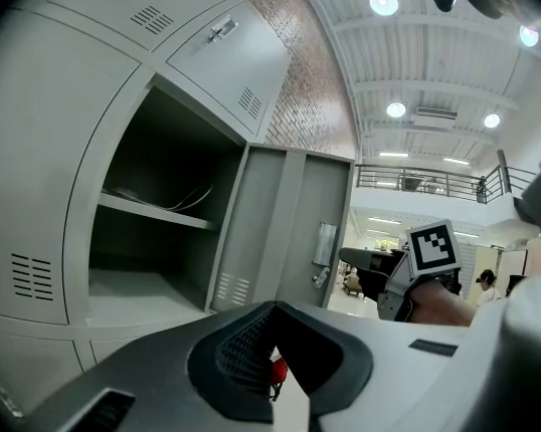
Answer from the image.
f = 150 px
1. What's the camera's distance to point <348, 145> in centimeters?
348.8
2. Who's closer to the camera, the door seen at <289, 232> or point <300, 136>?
door seen at <289, 232>
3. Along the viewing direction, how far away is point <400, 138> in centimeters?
422.1
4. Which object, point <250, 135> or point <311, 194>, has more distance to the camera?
point <250, 135>
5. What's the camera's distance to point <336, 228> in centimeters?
27.3
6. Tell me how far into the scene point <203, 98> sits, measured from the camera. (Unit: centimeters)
24.2
